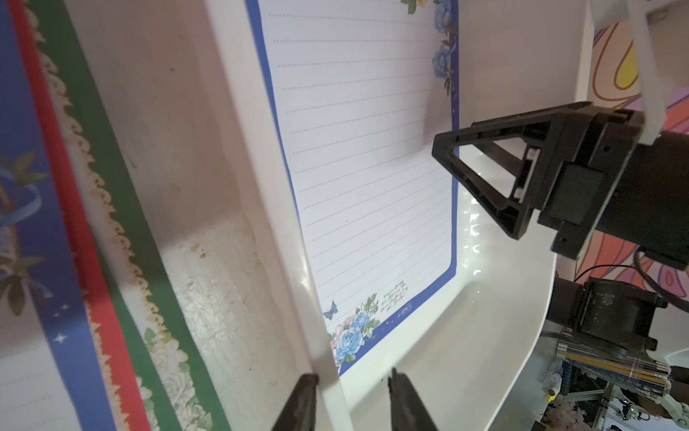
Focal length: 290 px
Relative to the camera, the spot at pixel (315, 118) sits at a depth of 16 centimetres.
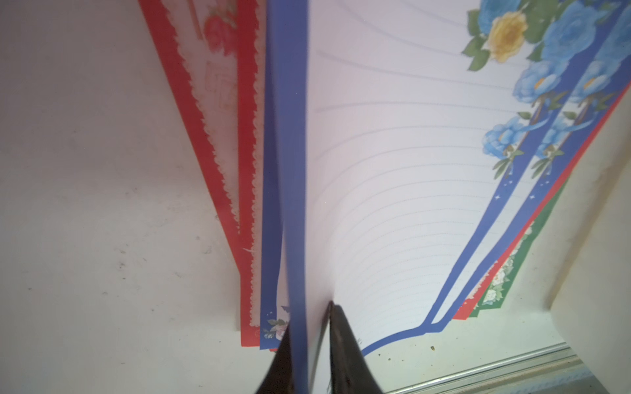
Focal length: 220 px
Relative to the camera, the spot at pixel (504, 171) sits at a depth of 13 centimetres.
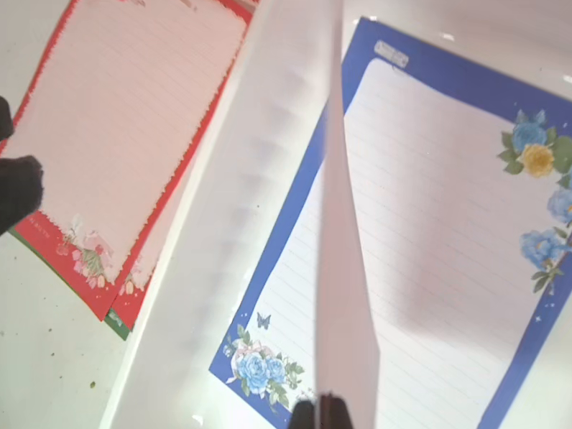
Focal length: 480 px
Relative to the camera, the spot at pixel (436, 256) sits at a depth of 29 centimetres.
